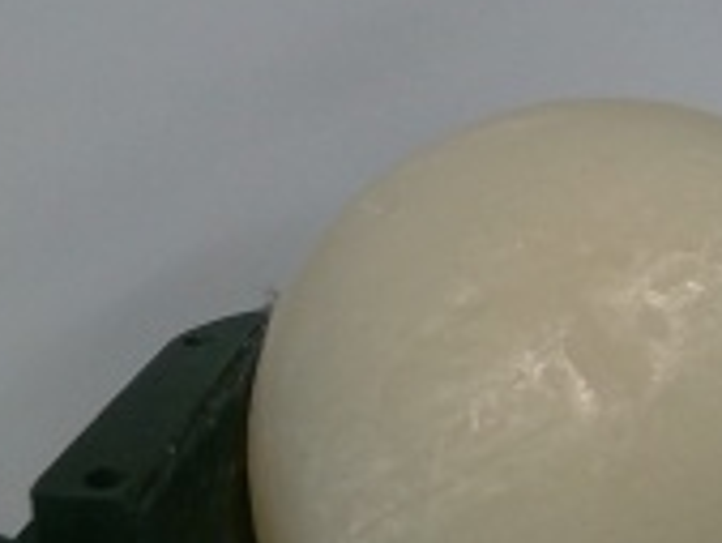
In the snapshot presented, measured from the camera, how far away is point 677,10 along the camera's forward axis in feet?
0.632

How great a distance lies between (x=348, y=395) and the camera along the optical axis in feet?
0.247

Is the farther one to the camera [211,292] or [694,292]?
[211,292]

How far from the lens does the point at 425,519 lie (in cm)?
7.0

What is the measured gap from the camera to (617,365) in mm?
69

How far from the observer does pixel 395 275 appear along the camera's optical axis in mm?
78

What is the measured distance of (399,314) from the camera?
76mm

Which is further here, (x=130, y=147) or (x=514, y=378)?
(x=130, y=147)

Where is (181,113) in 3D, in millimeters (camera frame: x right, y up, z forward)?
(-35, 32, 195)

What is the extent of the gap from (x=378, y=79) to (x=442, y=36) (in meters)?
0.017

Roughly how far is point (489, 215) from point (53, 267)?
124mm

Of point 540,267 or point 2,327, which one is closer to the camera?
point 540,267

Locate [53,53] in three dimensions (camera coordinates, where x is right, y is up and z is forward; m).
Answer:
(-0.063, 0.045, 0.207)

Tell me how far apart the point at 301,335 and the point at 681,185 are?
35 mm

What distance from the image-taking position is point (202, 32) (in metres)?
0.205

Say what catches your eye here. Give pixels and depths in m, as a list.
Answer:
- smooth cream ball (617,463): 0.066 m

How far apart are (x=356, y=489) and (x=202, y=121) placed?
0.439 ft

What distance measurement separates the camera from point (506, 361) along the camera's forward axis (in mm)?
71
